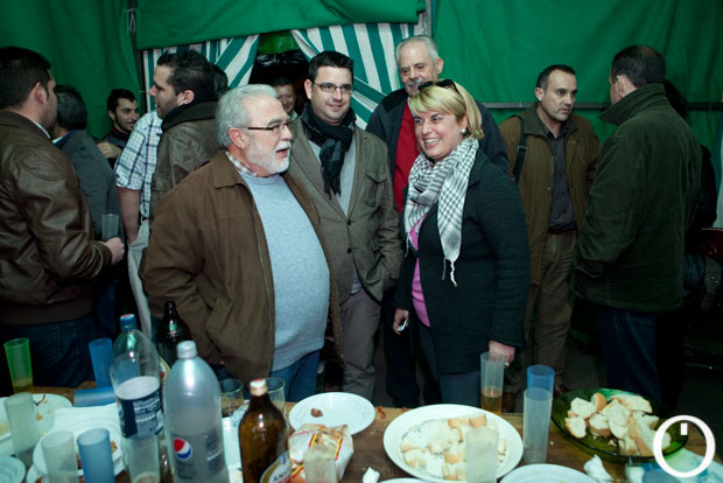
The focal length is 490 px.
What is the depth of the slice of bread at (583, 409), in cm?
141.6
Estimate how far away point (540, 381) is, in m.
1.329
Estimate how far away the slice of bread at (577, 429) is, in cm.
135.8
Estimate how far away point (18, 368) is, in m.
1.564
